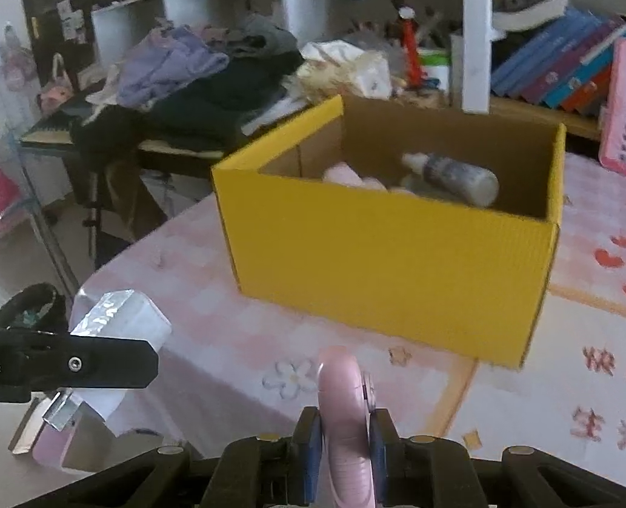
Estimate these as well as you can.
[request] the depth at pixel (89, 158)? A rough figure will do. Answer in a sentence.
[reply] The distance between the lens and pixel (89, 158) is 748 mm.
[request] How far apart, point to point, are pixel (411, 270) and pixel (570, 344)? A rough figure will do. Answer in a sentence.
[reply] The estimated distance from pixel (570, 344) to pixel (411, 270) is 145 mm.
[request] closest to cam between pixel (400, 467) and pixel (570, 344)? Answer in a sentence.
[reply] Of pixel (570, 344) and pixel (400, 467), the one nearer the lens is pixel (400, 467).
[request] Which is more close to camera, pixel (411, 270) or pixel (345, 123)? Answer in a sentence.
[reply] Of the two, pixel (411, 270) and pixel (345, 123), the one nearest the camera is pixel (411, 270).
